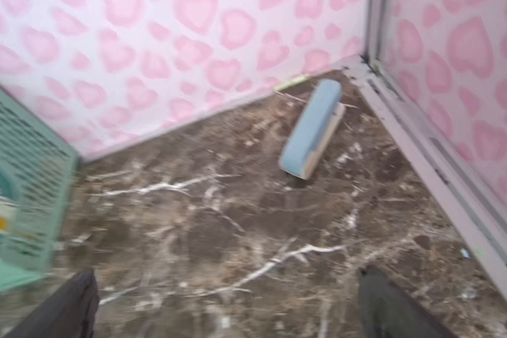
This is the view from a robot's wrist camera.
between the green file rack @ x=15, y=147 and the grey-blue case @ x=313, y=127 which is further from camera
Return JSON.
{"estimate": "green file rack"}
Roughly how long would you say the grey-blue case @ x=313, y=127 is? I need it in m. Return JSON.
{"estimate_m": 0.151}
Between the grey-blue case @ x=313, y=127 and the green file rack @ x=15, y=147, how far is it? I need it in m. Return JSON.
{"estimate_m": 0.517}
